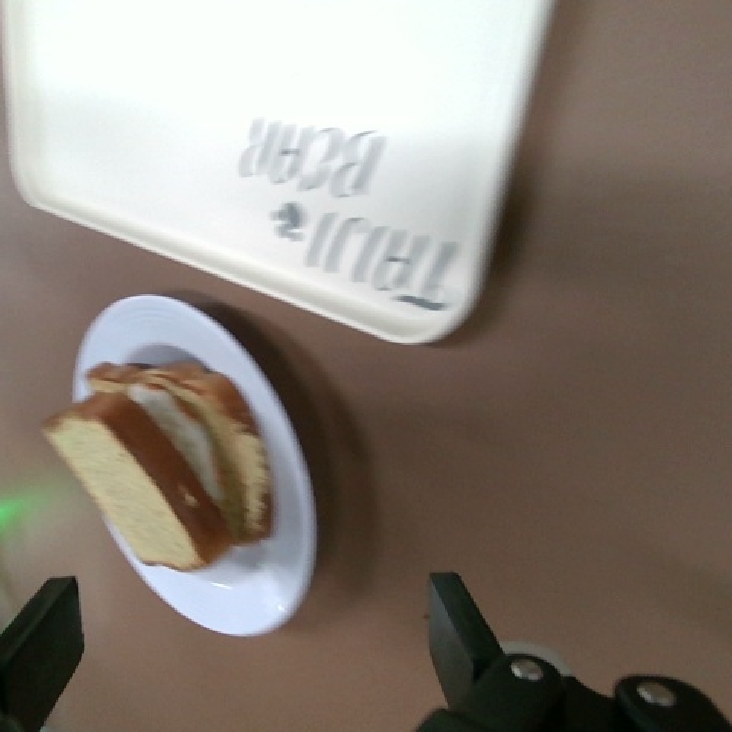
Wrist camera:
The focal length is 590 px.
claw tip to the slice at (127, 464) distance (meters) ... 0.155
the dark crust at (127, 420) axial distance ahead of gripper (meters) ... 0.138
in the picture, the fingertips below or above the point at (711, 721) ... above
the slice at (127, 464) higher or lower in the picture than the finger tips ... higher
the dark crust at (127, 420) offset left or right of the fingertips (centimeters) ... left by 7.2
